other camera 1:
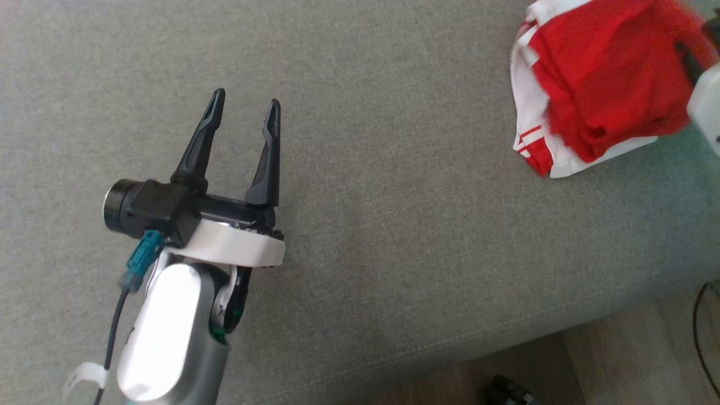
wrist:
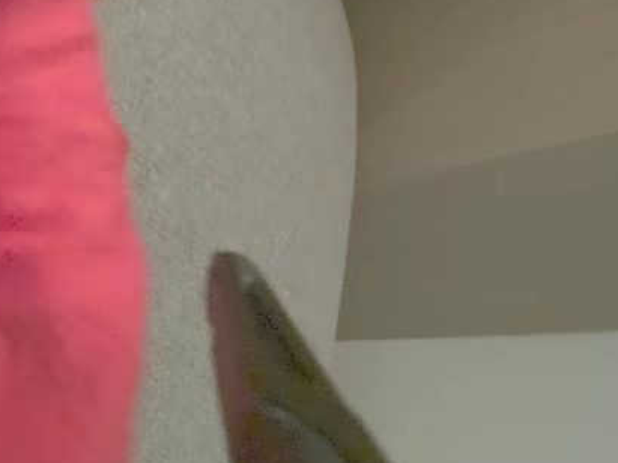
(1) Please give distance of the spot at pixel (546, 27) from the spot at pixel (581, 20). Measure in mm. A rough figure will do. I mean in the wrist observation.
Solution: 15
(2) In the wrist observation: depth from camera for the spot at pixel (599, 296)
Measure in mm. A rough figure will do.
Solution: 534
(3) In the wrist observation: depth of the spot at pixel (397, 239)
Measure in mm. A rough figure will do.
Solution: 486
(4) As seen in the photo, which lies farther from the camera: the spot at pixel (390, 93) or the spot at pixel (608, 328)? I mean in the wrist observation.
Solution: spot at pixel (608, 328)
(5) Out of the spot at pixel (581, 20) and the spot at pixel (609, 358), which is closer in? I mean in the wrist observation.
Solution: spot at pixel (581, 20)
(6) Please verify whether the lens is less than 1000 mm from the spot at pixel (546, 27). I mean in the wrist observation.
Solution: Yes
